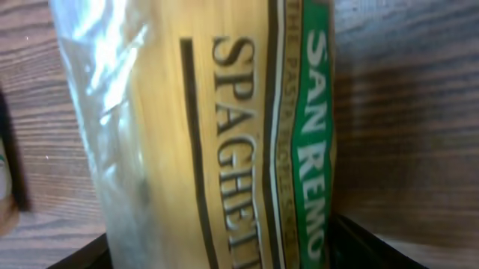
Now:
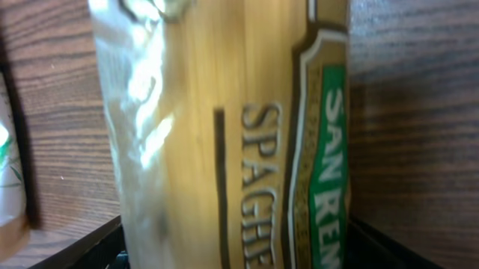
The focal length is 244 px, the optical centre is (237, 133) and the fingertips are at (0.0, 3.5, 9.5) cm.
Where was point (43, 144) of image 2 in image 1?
[25, 123]
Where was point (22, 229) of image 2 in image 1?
[10, 210]
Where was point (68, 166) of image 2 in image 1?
[52, 144]
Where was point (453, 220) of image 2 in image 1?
[441, 179]
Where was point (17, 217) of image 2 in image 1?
[4, 198]
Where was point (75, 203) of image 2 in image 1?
[62, 183]
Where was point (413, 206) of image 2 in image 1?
[401, 167]
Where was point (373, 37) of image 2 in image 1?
out of view
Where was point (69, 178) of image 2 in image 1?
[54, 157]
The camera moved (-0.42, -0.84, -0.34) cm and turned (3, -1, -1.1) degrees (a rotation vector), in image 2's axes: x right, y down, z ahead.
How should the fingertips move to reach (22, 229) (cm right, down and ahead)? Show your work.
Same point in image 1: (10, 210)
Lens distortion: small
Without the rotation = (10, 210) rotated by (-3, 1, 1.1) degrees = (12, 219)
Parallax in x = 12 - 22 = -10 px
Pixels from centre = 12 - 237 = -225 px
Depth = (focal length * move right - pixels from centre * move ahead) / parallax = (244 * (-0.42) - (-225) * (-0.34)) / (-10) = (-102.48 - 76.5) / (-10) = -178.98 / (-10) = 17.9 cm
Right of the camera ≈ -16.0 cm
Down from the camera ≈ 7.1 cm
Offset = (right, down, depth) - fingertips = (-16.0, 7.1, 17.9) - (0.0, 3.5, 9.5) = (-16.0, 3.6, 8.4) cm
If I closed now, would that point be between the fingertips? no
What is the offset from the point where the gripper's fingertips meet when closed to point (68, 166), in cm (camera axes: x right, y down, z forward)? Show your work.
Same point in image 1: (52, 144)
Lens distortion: small
Without the rotation = (52, 144) rotated by (-3, 1, 1.1) degrees = (58, 153)
Parallax in y = 153 - 166 = -13 px
Pixels from centre = 153 - 133 = 20 px
Depth = (focal length * move down - pixels from centre * move ahead) / parallax = (244 * (-0.84) - 20 * (-0.34)) / (-13) = (-204.96 - (-6.8)) / (-13) = -198.16 / (-13) = 15.2 cm
Right of the camera ≈ -10.7 cm
Down from the camera ≈ 2.1 cm
Offset = (right, down, depth) - fingertips = (-10.7, 2.1, 15.2) - (0.0, 3.5, 9.5) = (-10.7, -1.4, 5.7) cm
If I closed now, would that point be between the fingertips? no
